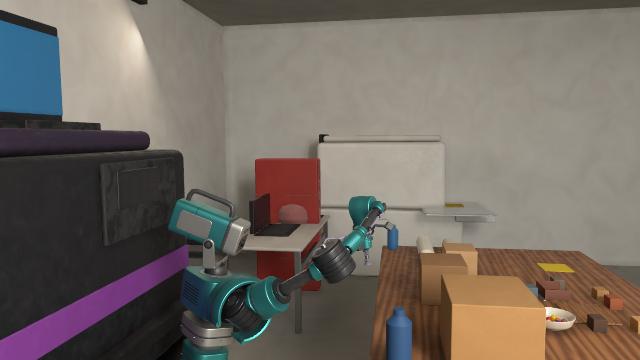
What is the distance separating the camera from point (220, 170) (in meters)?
6.610

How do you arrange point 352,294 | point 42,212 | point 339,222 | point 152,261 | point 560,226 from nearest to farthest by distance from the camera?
1. point 42,212
2. point 152,261
3. point 352,294
4. point 339,222
5. point 560,226

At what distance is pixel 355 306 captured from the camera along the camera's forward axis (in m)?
4.698

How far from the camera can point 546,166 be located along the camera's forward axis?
6137mm

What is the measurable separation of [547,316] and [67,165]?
199.3 cm

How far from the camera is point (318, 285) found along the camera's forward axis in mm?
5161

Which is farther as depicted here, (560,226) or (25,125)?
(560,226)

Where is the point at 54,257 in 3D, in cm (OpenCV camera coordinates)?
(-73.6, 21.5, 130.7)

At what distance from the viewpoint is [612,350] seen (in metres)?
1.801

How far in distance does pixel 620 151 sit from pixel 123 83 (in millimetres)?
5866

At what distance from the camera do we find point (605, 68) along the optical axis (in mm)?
5925

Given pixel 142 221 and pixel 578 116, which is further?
pixel 578 116

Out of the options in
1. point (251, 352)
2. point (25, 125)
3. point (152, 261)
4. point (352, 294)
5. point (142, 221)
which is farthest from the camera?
point (352, 294)

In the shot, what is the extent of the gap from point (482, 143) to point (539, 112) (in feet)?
2.632

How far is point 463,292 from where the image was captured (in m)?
1.694

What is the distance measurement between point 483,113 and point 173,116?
12.791 ft

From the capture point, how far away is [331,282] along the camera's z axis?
1216 millimetres

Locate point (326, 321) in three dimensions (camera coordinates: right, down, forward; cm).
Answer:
(6.0, 129.6, 432.0)

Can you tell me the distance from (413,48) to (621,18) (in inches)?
100.11

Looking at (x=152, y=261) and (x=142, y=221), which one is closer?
(x=142, y=221)

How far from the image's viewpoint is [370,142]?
5.614 metres

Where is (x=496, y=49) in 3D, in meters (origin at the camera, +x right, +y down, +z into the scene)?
(2.284, -1.689, 6.105)

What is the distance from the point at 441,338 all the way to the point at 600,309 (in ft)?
2.853
